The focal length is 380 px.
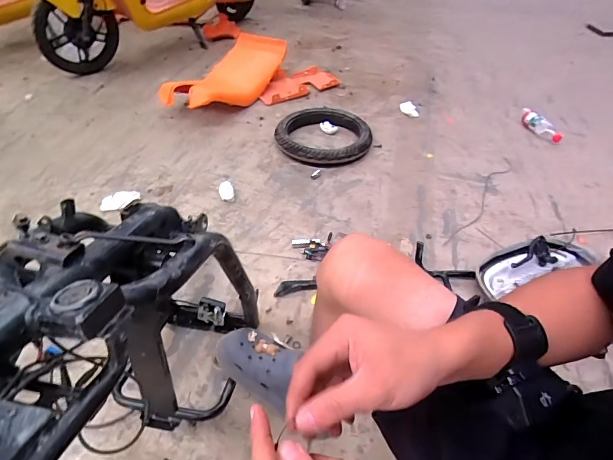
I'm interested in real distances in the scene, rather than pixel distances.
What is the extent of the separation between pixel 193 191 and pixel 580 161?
4.700 feet

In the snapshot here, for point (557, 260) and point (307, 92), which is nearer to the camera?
point (557, 260)

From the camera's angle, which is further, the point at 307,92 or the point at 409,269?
the point at 307,92

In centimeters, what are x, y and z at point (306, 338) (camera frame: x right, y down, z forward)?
(0.0, 24.7, 86.4)

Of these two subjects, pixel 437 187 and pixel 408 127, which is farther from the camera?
pixel 408 127

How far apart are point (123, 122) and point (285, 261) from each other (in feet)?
3.210

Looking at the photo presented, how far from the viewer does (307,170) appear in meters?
1.306

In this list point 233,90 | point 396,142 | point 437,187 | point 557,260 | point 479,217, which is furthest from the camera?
point 233,90

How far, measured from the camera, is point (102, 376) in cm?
30.5

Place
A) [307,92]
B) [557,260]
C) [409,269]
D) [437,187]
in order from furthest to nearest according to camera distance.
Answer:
[307,92] → [437,187] → [557,260] → [409,269]

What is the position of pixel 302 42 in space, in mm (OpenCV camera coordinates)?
(-26, -1174, 2374)

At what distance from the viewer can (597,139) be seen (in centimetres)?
157.7

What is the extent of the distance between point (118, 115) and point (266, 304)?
1.126 meters

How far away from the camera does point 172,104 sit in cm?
152.0

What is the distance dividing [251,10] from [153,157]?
1.561 m

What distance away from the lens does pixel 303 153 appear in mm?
1308

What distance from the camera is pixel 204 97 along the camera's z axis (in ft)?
4.911

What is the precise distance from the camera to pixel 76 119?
1486 millimetres

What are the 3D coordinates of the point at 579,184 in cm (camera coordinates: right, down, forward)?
(95.5, -15.9, 131.9)

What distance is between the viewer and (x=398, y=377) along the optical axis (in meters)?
0.268

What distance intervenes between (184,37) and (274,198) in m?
1.391

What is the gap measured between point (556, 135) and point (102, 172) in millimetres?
1715

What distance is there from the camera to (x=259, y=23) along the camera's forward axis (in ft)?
8.296
